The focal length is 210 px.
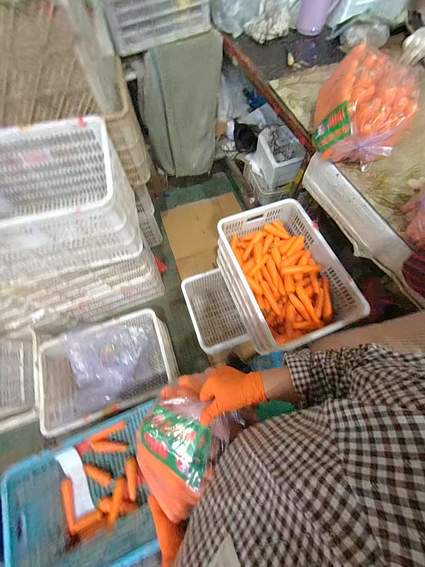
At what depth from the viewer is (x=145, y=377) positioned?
1237mm

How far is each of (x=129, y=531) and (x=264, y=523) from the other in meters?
1.11

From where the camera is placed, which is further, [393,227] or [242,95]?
[242,95]

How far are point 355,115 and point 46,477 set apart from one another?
5.850 feet

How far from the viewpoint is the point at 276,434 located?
0.25 m

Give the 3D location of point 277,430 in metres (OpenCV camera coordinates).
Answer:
(0.080, 0.182, 0.260)

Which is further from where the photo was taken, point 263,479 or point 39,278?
point 39,278

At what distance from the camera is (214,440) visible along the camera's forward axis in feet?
1.31

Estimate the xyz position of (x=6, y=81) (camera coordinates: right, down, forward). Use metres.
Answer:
(-0.621, -0.609, 0.630)

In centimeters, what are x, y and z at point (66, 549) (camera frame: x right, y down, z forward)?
(-60.2, 109.6, 86.3)

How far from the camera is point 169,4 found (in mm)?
946

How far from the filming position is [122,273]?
106.0 cm

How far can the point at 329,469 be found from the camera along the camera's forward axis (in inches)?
6.93

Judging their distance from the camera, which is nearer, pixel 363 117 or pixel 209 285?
pixel 363 117

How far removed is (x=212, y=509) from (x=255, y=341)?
756 millimetres

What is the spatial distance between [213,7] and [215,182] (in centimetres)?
91.6

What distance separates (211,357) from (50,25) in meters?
1.42

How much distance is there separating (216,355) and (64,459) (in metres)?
0.86

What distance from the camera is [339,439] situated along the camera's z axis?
0.634ft

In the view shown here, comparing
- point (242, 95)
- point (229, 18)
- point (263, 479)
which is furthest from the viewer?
point (242, 95)

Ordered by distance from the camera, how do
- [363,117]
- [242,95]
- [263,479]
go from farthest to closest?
[242,95] > [363,117] > [263,479]

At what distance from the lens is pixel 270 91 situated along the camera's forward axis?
3.119 feet

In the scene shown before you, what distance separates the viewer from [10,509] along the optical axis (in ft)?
2.48
